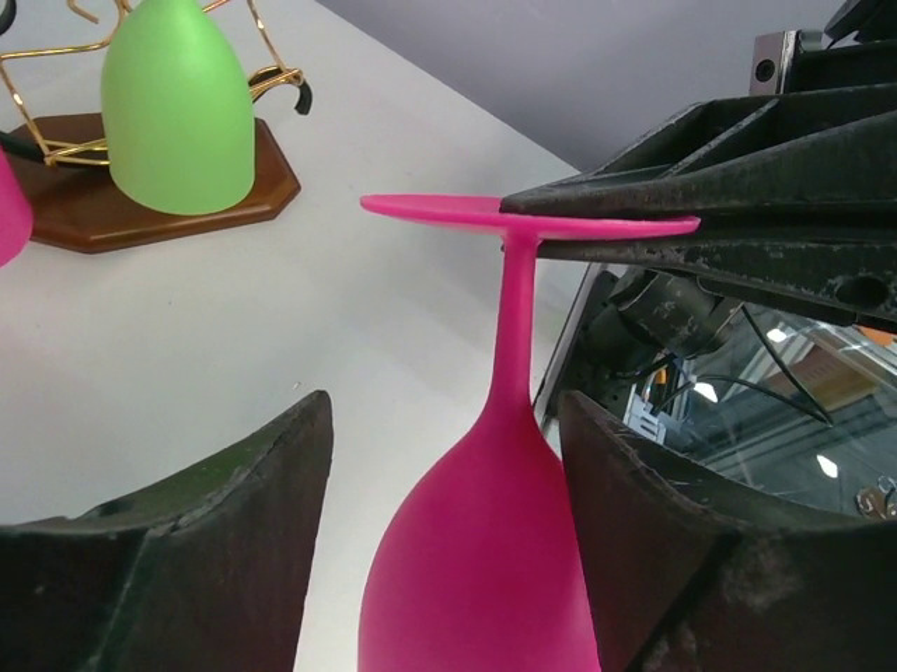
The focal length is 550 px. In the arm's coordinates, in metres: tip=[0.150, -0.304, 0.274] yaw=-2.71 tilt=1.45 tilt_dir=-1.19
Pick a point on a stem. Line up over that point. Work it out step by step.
Stem: pixel (509, 392)
Where the gripper would land: (308, 567)
Error right in the image ≈ 0.010 m
Error up in the image ≈ -0.004 m
Image right, in the arm's axes = (cos(yaw), sin(yaw)) = (cos(-2.71), sin(-2.71)) = (-0.908, -0.418)
Image up, in the arm's axes = (-sin(yaw), cos(yaw)) = (0.418, -0.908)
Move = error right * image right + error up * image up = 0.010 * (-0.908, -0.418) + (-0.004) * (0.418, -0.908) = (-0.011, -0.001) m
New position = tip + move = (0.150, -0.304) + (-0.011, -0.001) = (0.139, -0.305) m
Distance to move = sqrt((-0.011)^2 + (-0.001)^2) = 0.011 m
Lined up before moving (within 0.02 m)? 0.011 < 0.02, so yes
